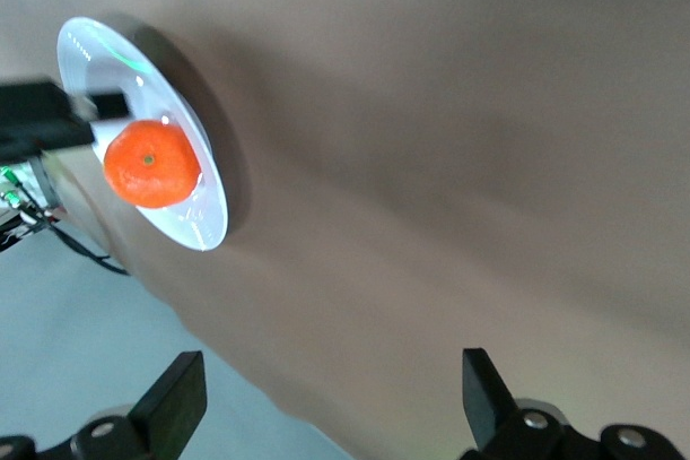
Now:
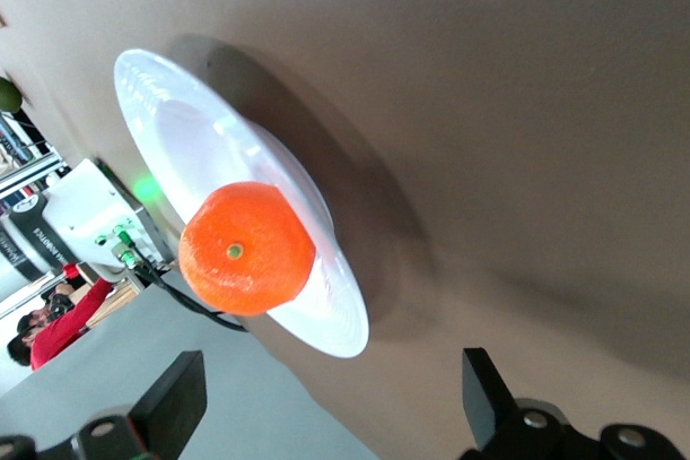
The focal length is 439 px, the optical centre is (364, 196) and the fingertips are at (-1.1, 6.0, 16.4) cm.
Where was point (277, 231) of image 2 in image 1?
[177, 150]
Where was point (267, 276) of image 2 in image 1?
[169, 178]
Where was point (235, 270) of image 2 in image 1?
[148, 173]
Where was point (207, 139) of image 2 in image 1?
[127, 88]
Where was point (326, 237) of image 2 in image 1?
[207, 159]
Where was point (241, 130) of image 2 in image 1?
[160, 81]
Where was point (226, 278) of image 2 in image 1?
[137, 176]
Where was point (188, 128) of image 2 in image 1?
[113, 77]
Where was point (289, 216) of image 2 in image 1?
[186, 143]
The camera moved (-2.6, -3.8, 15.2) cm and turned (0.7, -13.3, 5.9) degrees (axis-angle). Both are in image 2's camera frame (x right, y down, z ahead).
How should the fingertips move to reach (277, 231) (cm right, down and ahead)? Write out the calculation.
Match in image 1: (177, 150)
Lens distortion: small
Corrected for the turn = (177, 150) rotated by (-0.7, 13.3, -5.9) degrees = (285, 171)
Shift in y = 171 − 231 = -60 px
Pixels from centre = 171 − 196 = -25 px
Depth = (focal length × move down − pixels from centre × move ahead) / shift = (439 × (-3.8) − (-25) × 15.2) / (-60) = (-1668.2 − (-380)) / (-60) = -1288.2 / (-60) = 21.5 cm
Right of the camera = (x − centre x) × depth / focal length = (277 − 364) × 21.5 / 439 = -4.3 cm
Down from the camera = (y − centre y) × depth / focal length = (231 − 196) × 21.5 / 439 = 1.7 cm
Offset = (right, down, depth) − fingertips = (-4.3, 1.7, 21.5) − (-1.1, 6.0, 16.4) = (-3.2, -4.3, 5.1) cm
Would closing now pinch that exact spot? no
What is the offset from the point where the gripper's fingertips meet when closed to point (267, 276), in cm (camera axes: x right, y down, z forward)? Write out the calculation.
Match in image 1: (169, 178)
Lens distortion: small
Corrected for the turn = (169, 178) rotated by (-0.7, 13.3, -5.9) degrees = (281, 198)
Shift in y = 198 − 276 = -78 px
Pixels from centre = 198 − 196 = 2 px
Depth = (focal length × move down − pixels from centre × move ahead) / shift = (439 × (-3.8) − 2 × 15.2) / (-78) = (-1668.2 − 30.4) / (-78) = -1698.6 / (-78) = 21.8 cm
Right of the camera = (x − centre x) × depth / focal length = (267 − 364) × 21.8 / 439 = -4.8 cm
Down from the camera = (y − centre y) × depth / focal length = (276 − 196) × 21.8 / 439 = 4.0 cm
Offset = (right, down, depth) − fingertips = (-4.8, 4.0, 21.8) − (-1.1, 6.0, 16.4) = (-3.7, -2.0, 5.4) cm
Would closing now pinch that exact spot? no
